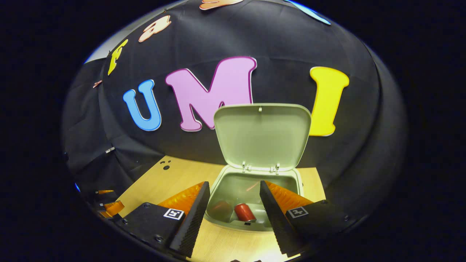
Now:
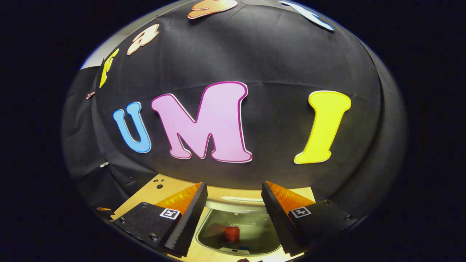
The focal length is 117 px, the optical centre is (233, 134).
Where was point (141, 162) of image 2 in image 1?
[148, 144]
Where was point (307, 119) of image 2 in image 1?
[310, 90]
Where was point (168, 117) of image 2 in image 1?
[181, 90]
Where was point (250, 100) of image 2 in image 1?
[258, 72]
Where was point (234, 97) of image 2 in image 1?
[245, 68]
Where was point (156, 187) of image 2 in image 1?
[163, 168]
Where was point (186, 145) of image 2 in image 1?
[198, 115]
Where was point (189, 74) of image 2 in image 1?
[204, 51]
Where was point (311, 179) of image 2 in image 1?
[316, 159]
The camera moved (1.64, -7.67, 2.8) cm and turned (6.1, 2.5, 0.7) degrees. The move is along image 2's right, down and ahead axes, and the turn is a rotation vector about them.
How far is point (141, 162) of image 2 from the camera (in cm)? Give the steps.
Match in image 1: (148, 144)
Lens distortion: too large to triangulate
Depth ~ 62.3 cm
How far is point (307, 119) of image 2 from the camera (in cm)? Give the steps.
Match in image 1: (310, 90)
Lens distortion: too large to triangulate
Depth ~ 28.0 cm
